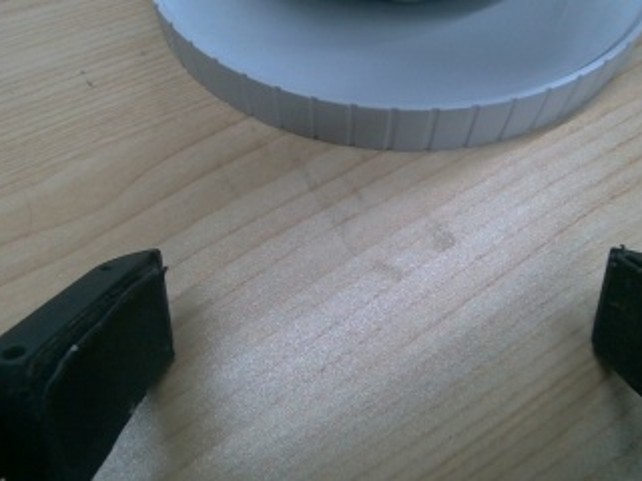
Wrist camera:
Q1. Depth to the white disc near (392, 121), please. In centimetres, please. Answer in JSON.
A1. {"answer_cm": 11.7}

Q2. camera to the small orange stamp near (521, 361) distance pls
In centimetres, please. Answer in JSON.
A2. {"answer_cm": null}

